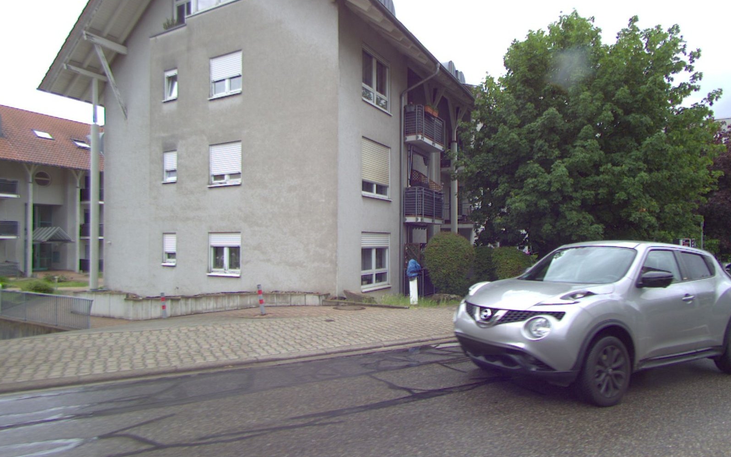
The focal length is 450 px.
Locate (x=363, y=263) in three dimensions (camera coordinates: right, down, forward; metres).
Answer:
(-0.07, 1.08, 14.68)

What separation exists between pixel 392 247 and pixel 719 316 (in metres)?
10.7

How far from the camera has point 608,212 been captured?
43.8ft

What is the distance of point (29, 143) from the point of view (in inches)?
1319

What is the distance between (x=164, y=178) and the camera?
51.9 ft

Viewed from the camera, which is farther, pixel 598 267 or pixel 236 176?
pixel 236 176

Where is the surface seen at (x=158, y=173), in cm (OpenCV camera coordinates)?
(-734, -187, 1597)

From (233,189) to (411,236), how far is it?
8.16 metres

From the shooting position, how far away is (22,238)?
33805 mm

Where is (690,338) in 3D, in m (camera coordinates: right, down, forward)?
(3.65, 1.18, 5.03)

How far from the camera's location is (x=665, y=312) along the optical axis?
484 centimetres

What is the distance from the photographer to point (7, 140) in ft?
105

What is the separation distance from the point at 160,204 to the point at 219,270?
3532mm

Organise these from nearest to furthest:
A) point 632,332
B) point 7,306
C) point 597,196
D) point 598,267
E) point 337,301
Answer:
point 632,332 < point 598,267 < point 337,301 < point 597,196 < point 7,306

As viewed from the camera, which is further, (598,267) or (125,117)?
(125,117)

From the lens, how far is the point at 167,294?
15441mm

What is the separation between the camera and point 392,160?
51.0 feet

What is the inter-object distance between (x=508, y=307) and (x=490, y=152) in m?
10.9

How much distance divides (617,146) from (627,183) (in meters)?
1.41

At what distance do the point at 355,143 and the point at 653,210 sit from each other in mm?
9712

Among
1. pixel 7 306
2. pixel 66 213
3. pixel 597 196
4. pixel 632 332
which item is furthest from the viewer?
pixel 66 213

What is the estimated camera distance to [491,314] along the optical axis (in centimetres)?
509

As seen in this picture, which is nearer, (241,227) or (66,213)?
(241,227)
